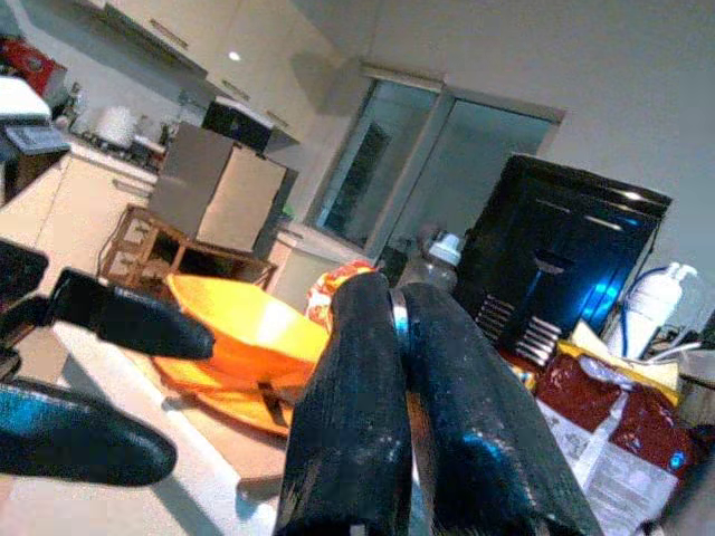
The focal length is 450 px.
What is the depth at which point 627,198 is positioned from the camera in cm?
71.2

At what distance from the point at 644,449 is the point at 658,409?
44 mm

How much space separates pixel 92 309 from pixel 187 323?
0.040 m

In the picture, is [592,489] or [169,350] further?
[592,489]

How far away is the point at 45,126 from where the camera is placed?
159 mm

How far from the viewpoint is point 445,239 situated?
29.61 inches

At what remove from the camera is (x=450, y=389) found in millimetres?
62

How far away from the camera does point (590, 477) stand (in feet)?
1.536

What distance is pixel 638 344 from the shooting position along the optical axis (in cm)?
68.2

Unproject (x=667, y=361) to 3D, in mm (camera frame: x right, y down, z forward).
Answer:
(446, 137, 638)

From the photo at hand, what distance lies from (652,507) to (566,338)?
301 millimetres

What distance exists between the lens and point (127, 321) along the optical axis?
202 millimetres

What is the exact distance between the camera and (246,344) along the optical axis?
37.7 centimetres

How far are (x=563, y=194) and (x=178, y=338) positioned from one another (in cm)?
71.0

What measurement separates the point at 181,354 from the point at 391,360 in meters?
0.170

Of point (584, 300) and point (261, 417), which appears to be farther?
point (584, 300)

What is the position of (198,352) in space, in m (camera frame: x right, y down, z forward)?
(-0.073, 0.041, 0.210)

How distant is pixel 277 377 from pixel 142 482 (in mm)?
294

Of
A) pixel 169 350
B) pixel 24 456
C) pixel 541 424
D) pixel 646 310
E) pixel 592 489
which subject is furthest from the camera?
pixel 646 310

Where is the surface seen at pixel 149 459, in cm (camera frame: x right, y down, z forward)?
(-6.2, 5.9, 13.6)

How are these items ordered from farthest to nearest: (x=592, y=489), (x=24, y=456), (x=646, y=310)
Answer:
(x=646, y=310) > (x=592, y=489) > (x=24, y=456)

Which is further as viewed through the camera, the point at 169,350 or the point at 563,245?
the point at 563,245

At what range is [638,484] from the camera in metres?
0.447
